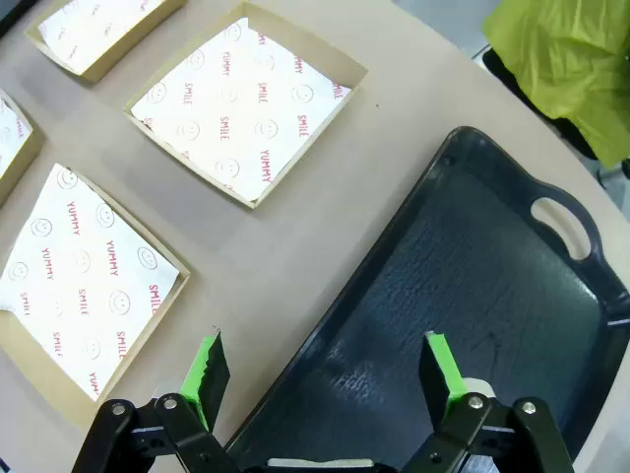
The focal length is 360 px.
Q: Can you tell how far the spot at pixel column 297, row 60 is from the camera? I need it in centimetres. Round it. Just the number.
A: 28
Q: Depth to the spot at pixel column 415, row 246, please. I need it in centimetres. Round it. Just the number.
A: 26
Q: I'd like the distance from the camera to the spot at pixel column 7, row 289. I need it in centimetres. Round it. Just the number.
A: 22
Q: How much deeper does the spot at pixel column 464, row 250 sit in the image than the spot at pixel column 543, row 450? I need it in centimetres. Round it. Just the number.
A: 20
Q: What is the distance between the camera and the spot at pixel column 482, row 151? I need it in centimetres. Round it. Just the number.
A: 27
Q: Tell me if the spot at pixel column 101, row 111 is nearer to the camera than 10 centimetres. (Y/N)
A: N
